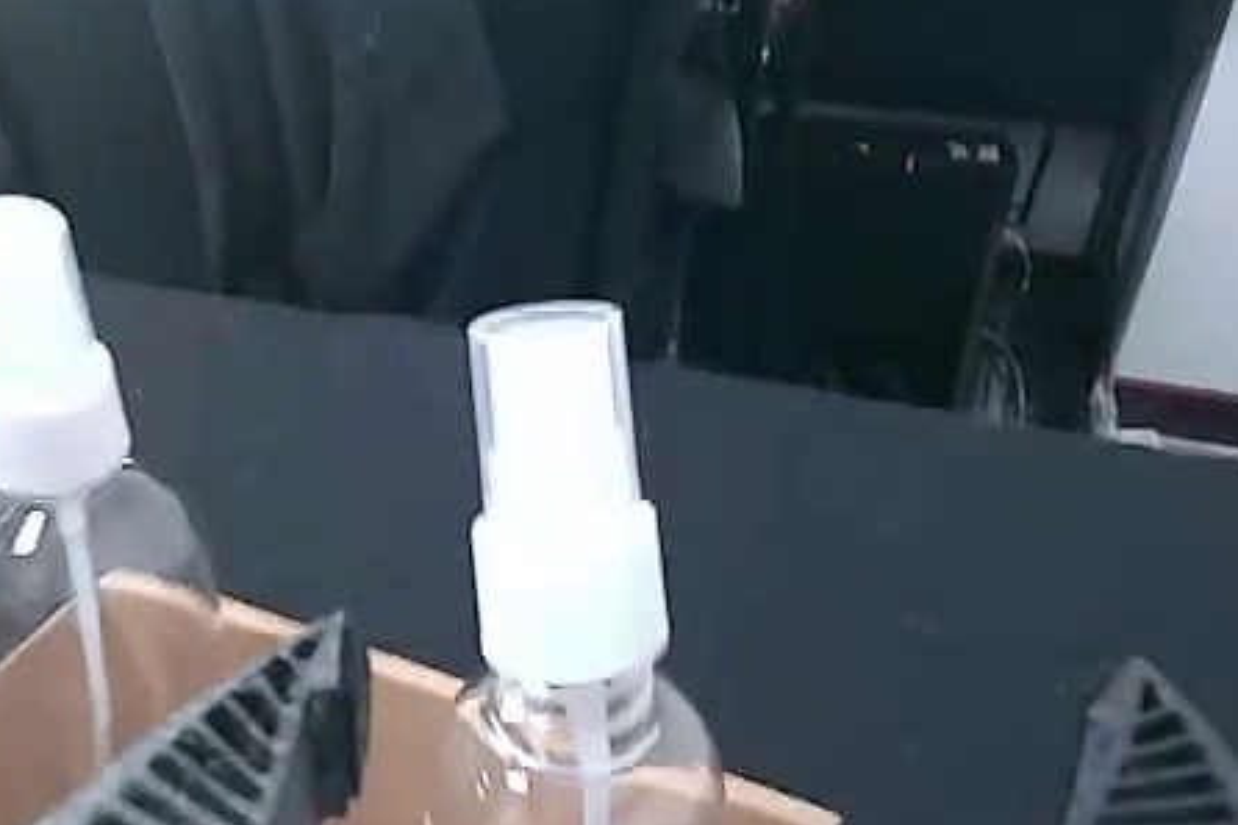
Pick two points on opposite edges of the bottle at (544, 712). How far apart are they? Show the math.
True span ≈ 3.3 cm
Endpoints: (456, 712), (695, 712)
Apparent span = 695 - 456 = 239 px
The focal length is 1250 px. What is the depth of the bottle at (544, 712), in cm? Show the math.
Depth = focal length * true span / apparent span = 1250 * 3.3 / 239 = 17.3 cm
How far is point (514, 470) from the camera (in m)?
0.153
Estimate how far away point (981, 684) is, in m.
0.315
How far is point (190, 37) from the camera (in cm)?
61.5
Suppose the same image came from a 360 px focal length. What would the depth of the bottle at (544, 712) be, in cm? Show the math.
Depth = focal length * true span / apparent span = 360 * 3.3 / 239 = 5.0 cm
